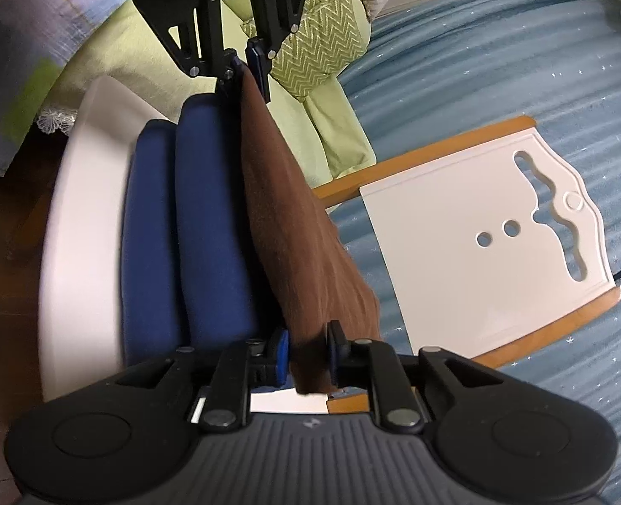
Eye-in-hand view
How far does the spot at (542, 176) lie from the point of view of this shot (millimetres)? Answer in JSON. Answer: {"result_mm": 447}
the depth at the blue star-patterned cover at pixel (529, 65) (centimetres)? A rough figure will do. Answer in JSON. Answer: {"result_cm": 108}
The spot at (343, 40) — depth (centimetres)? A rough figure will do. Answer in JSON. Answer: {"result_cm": 92}
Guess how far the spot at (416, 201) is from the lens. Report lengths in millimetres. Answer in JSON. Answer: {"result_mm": 542}
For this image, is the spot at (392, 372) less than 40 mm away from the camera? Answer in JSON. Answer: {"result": false}
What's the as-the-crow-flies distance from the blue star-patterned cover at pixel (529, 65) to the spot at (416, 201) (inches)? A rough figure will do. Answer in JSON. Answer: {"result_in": 53}
